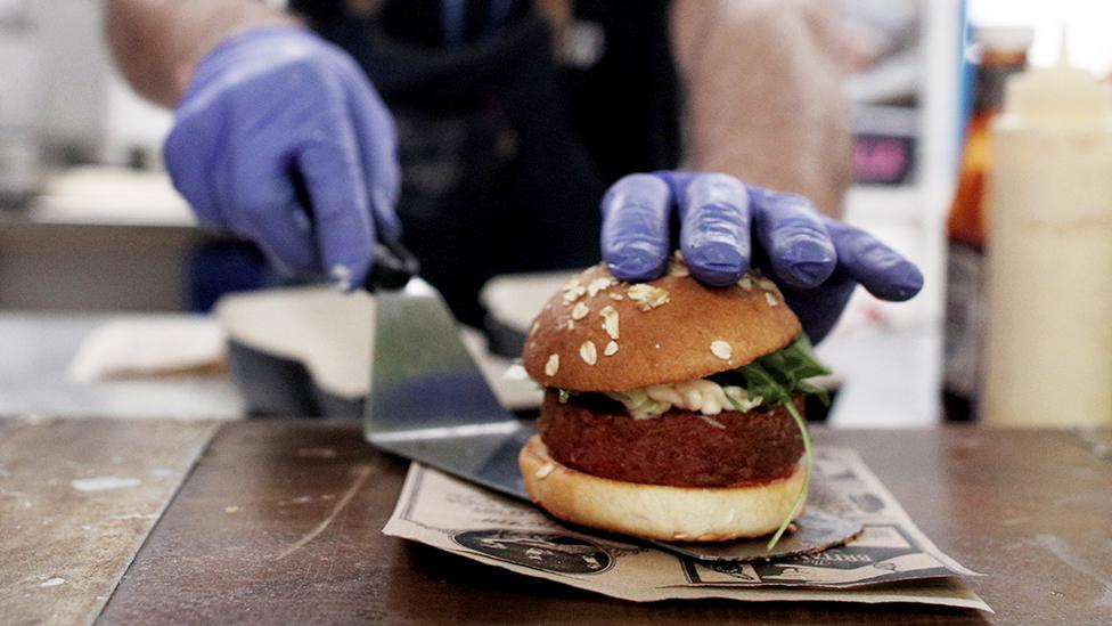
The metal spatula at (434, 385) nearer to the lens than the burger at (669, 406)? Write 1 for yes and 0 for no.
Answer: 0
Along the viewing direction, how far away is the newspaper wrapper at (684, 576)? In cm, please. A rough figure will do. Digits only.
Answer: 63
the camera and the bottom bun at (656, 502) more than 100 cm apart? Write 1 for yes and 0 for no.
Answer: 0
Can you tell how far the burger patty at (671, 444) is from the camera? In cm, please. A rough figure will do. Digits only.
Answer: 66
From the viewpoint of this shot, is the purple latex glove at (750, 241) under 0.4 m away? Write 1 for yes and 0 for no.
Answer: 0
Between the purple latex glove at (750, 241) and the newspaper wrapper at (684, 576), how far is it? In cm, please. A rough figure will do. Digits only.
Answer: 14
